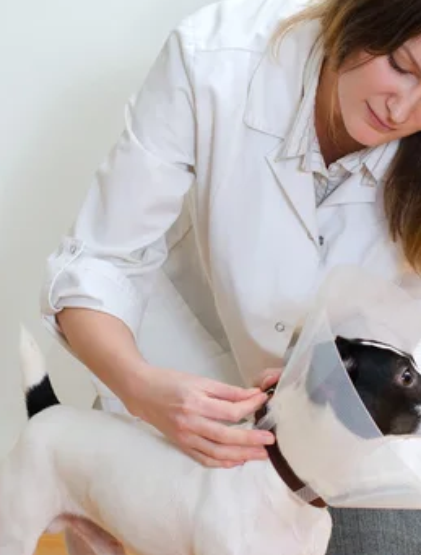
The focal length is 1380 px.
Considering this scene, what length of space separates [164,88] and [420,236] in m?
0.36

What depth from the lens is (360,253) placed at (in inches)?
67.8

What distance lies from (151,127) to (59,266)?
20cm

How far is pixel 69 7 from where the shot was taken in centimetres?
217

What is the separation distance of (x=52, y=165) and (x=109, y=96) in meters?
0.14

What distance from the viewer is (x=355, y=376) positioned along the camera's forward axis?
1.37 m

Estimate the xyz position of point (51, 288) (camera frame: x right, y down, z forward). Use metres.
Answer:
(-0.19, 0.01, 1.62)

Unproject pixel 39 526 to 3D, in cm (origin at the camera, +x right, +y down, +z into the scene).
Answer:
(-20, 29, 163)

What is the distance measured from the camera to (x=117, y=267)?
166cm

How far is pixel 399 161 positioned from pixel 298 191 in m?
0.13

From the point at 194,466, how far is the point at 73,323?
23 cm

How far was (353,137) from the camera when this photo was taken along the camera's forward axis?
1.59 meters

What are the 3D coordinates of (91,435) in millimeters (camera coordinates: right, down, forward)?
(-137, 182, 1592)

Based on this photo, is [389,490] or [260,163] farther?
[260,163]

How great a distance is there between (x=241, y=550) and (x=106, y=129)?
0.95 meters

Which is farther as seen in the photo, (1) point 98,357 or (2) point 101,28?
(2) point 101,28

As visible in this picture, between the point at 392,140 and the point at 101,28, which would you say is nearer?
the point at 392,140

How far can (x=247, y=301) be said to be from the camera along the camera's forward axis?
5.69 ft

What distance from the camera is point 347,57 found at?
60.5 inches

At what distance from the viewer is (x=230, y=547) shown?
145 cm

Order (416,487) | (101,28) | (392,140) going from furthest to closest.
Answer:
(101,28)
(392,140)
(416,487)

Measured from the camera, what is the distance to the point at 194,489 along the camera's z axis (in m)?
1.50

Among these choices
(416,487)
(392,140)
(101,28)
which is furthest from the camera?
(101,28)
